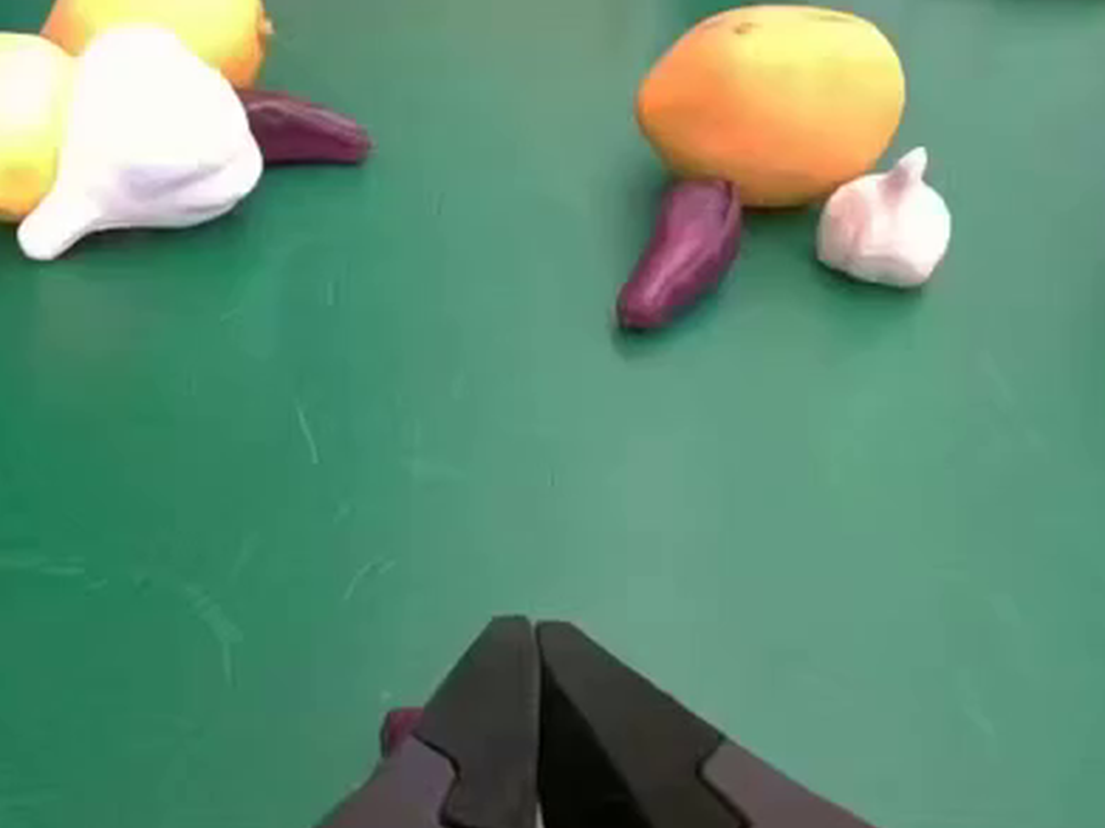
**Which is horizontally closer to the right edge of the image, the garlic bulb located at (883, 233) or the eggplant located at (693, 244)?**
the garlic bulb

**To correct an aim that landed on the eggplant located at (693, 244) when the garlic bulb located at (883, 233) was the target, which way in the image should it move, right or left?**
right

